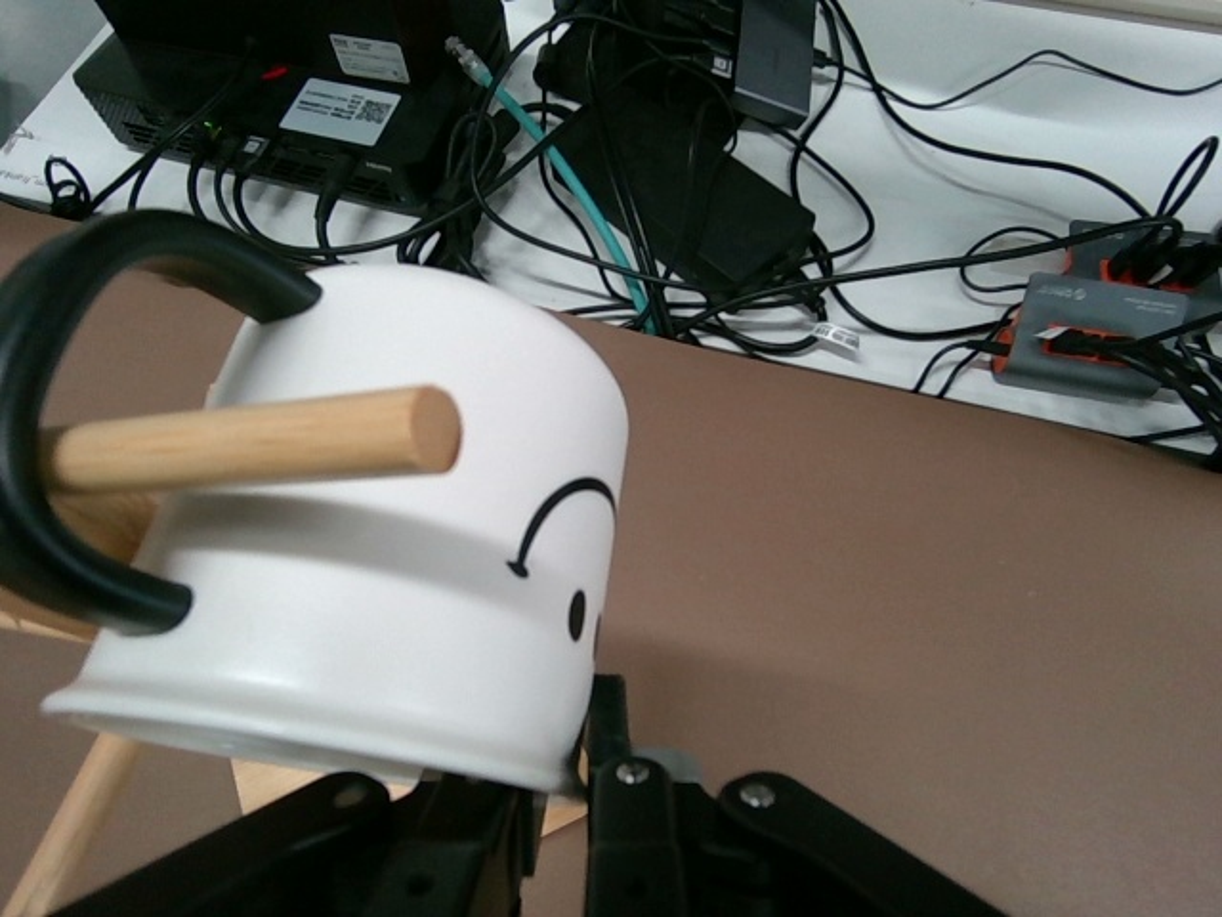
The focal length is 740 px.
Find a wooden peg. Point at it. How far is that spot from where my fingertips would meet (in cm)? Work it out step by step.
Where the fingertips would meet: pixel (570, 746), depth ≈ 16.4 cm
Wooden peg: pixel (251, 444), depth ≈ 8.4 cm
Ahead = object depth - fingertip depth = 8.4 - 16.4 = -8.0 cm
Right of the fingertips ≈ -3.1 cm
Down from the fingertips ≈ -6.5 cm
Distance = sqrt(ahead^2 + right^2 + down^2) = sqrt((-8.0)^2 + (-3.1)^2 + (-6.5)^2) = 10.8 cm
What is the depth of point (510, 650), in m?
0.12
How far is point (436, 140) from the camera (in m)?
0.51
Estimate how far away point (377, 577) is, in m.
0.11
